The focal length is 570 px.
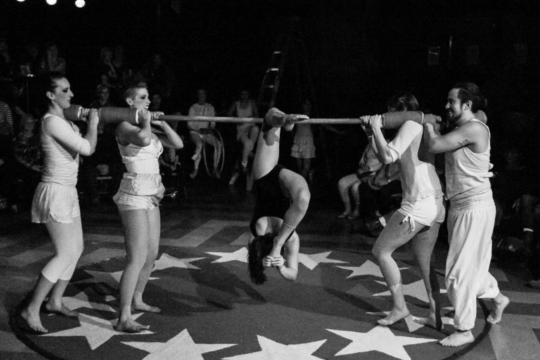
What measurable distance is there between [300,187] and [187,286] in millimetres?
1521

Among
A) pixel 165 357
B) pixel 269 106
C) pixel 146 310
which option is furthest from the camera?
pixel 269 106

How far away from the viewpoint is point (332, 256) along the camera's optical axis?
17.7ft

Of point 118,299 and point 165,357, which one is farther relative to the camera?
point 118,299

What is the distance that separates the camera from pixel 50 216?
352 centimetres

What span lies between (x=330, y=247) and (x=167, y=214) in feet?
8.48

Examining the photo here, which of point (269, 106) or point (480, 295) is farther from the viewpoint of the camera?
point (269, 106)

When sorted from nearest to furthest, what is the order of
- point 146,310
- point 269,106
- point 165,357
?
point 165,357, point 146,310, point 269,106

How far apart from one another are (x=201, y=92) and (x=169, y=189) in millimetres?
2312

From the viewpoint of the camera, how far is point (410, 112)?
11.6 feet

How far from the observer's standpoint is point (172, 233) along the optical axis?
6371 millimetres

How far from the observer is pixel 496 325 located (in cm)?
371

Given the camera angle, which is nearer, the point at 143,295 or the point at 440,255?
the point at 143,295

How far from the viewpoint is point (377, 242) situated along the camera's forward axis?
3600mm

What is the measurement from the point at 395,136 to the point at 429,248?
75 centimetres

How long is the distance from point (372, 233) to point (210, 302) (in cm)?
264

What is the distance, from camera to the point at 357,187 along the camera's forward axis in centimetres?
717

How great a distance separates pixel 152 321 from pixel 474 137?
7.58ft

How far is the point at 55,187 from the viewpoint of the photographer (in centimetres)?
357

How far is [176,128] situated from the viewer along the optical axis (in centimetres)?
975

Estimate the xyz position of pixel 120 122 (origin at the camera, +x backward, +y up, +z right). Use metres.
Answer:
(-3.53, 0.36, -0.92)

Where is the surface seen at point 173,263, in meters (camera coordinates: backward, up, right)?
(-5.13, -0.75, -0.87)

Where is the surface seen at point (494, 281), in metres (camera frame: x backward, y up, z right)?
(-3.60, -0.64, 1.41)
